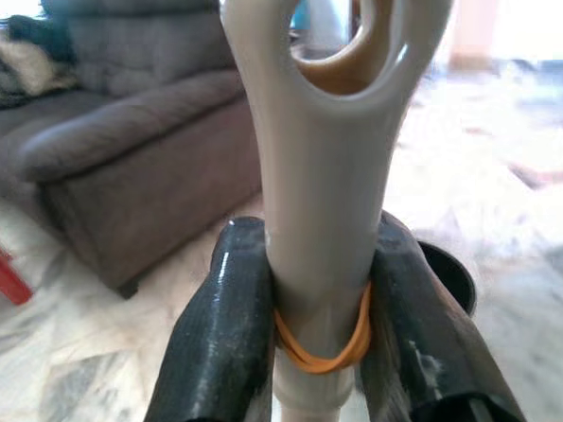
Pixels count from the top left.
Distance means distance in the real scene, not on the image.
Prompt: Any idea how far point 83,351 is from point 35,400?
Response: approx. 5.9 in

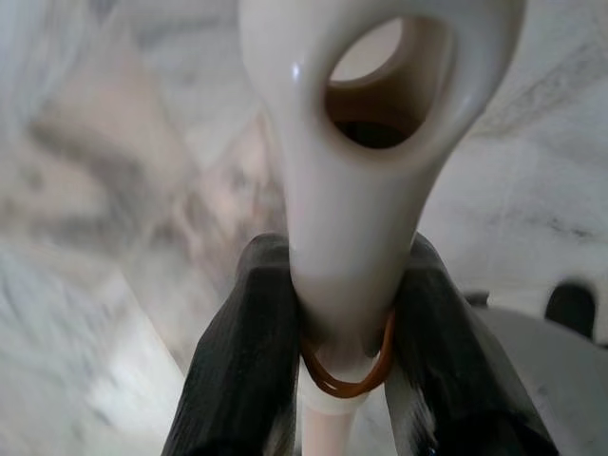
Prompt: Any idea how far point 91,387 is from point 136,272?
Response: approx. 11.0 in

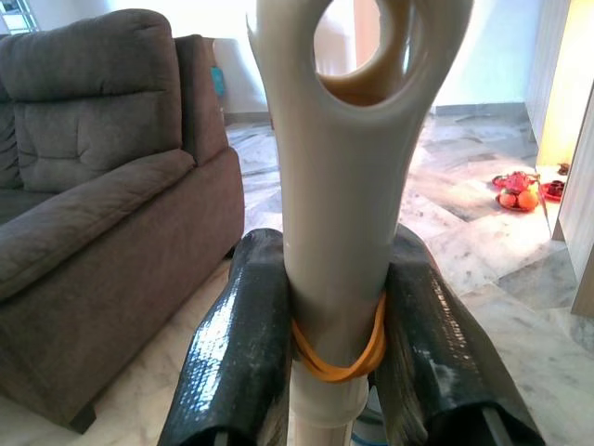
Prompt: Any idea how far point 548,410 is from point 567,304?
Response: approx. 15.4 in

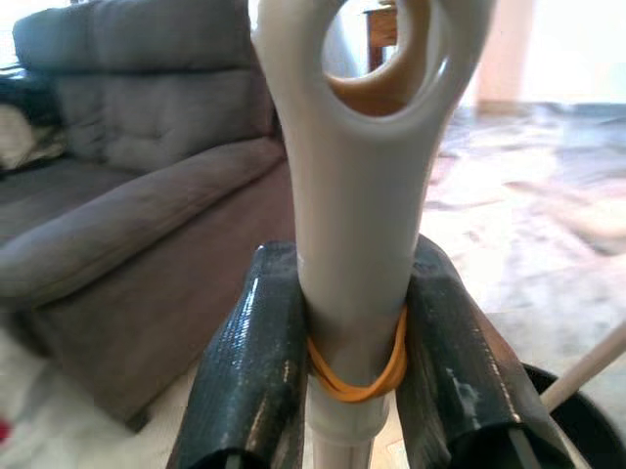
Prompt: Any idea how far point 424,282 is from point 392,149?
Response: approx. 1.1 in

